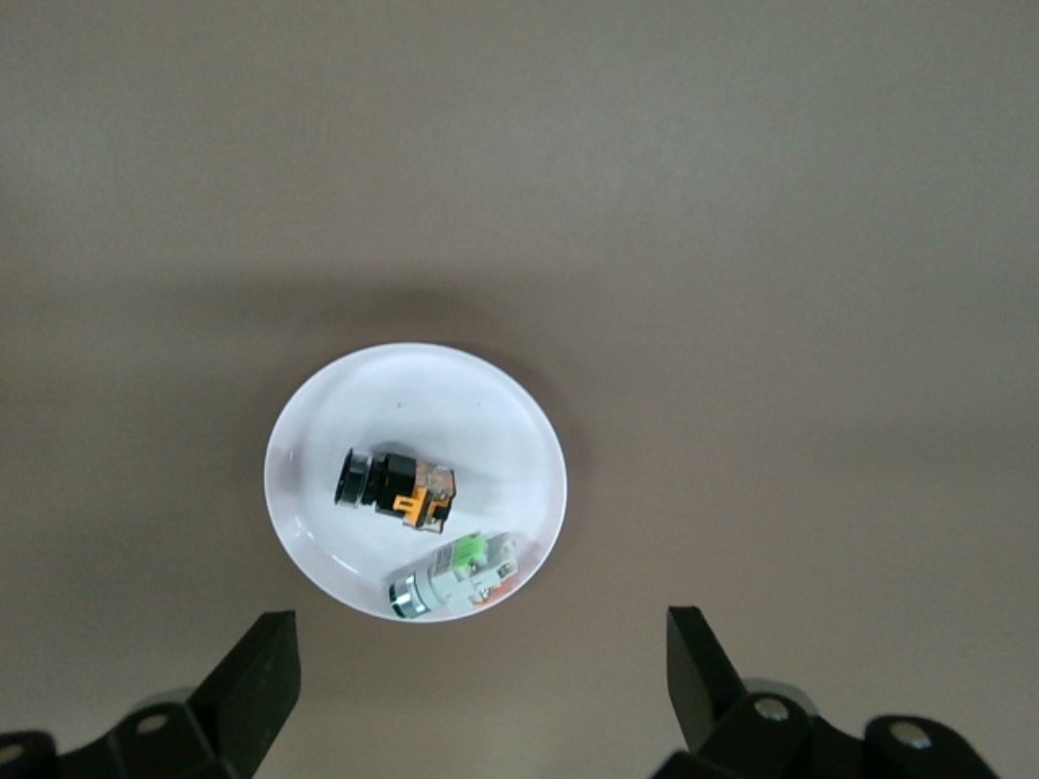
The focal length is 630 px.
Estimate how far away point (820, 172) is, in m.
0.355
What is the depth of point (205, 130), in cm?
34.4
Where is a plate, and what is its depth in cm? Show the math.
Location: (424, 401)
Edge pixels: (265, 482), (565, 482)
Apparent size = 565 − 265 = 300 px
Physical size ≈ 18.4 cm
Distance from the camera = focal length × physical size / apparent size = 630 × 18.4 / 300 = 38.6 cm
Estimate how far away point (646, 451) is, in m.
0.398
